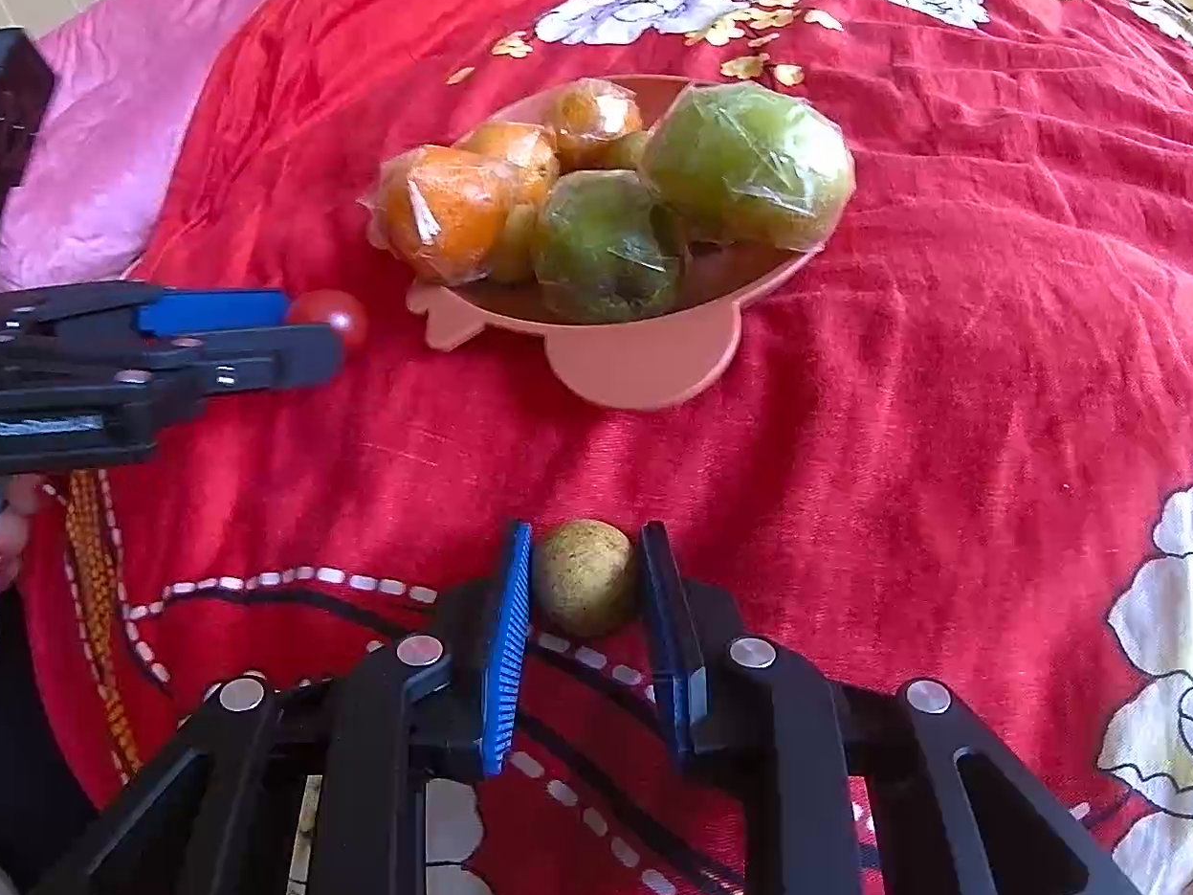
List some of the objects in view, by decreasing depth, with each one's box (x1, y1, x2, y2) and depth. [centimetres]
- orange wrapped fruit: [544, 78, 644, 171]; 19.4 cm
- orange wrapped fruit: [458, 122, 560, 284]; 19.0 cm
- orange wrapped fruit: [367, 145, 523, 285]; 15.5 cm
- green wrapped fruit: [533, 170, 685, 323]; 14.5 cm
- green wrapped fruit: [642, 83, 855, 251]; 11.8 cm

